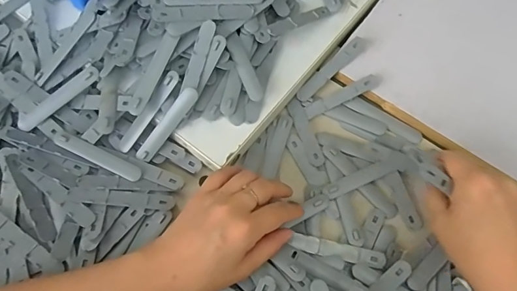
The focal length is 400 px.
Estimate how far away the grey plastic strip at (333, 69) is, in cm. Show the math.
Edge pixels: (297, 98), (364, 39)
Actual size ≈ 9.7 cm
Size in the image = √((364 − 297)² + (98 − 39)²) = 89 px
Distance from the camera = focal length × actual size ÷ size in the image = 400 × 9.7 ÷ 89 = 43.6 cm
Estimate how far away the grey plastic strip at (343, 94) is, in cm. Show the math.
Edge pixels: (305, 113), (380, 76)
Actual size ≈ 8.9 cm
Size in the image = √((380 − 305)² + (113 − 76)²) = 84 px
Distance from the camera = focal length × actual size ÷ size in the image = 400 × 8.9 ÷ 84 = 42.4 cm
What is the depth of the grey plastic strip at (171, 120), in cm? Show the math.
Edge pixels: (194, 89), (141, 159)
Actual size ≈ 8.3 cm
Size in the image = √((194 − 141)² + (159 − 89)²) = 88 px
Distance from the camera = focal length × actual size ÷ size in the image = 400 × 8.3 ÷ 88 = 37.7 cm
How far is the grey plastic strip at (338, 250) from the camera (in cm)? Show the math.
Edge pixels: (290, 240), (386, 262)
Actual size ≈ 9.2 cm
Size in the image = √((386 − 290)² + (262 − 240)²) = 98 px
Distance from the camera = focal length × actual size ÷ size in the image = 400 × 9.2 ÷ 98 = 37.6 cm
